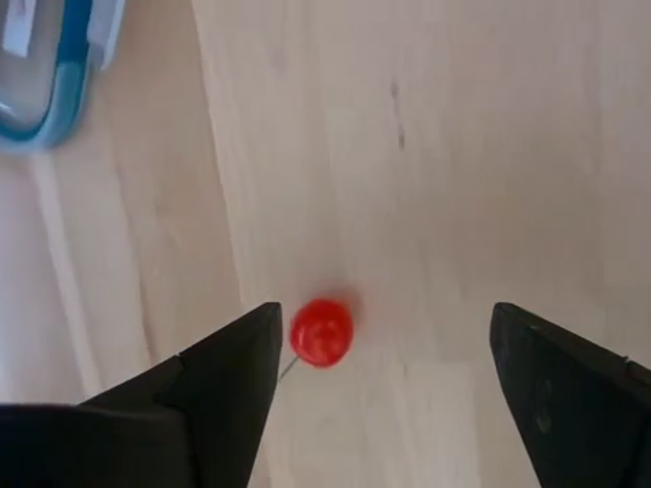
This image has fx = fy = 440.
Of point (4, 376) and the small red cherry seen at (323, 332), the more remote from the camera is point (4, 376).
The estimated depth of point (541, 92) from the camera is 0.14 metres.
Of point (608, 308) and point (79, 129), the lower depth value goes to point (608, 308).
